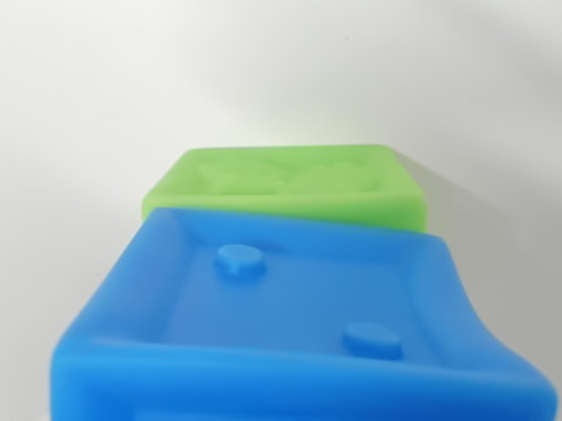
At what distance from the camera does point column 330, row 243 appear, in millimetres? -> 105
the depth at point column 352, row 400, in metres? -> 0.070
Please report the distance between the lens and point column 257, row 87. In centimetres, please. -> 15.9
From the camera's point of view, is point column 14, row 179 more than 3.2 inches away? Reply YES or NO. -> YES
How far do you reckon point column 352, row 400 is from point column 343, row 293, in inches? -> 0.9
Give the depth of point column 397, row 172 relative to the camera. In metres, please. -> 0.137
